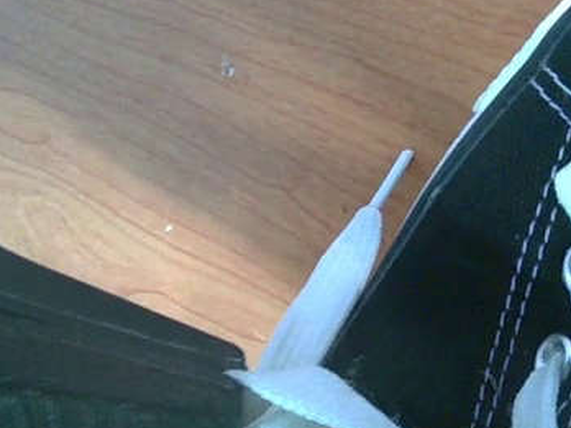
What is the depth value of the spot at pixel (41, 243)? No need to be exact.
It's 22 cm away.
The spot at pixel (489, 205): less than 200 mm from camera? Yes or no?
yes
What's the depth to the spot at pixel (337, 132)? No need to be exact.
That's 17 cm.
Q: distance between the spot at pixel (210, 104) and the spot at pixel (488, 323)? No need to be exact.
Just about 11 cm.
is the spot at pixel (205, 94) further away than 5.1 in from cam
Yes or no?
yes
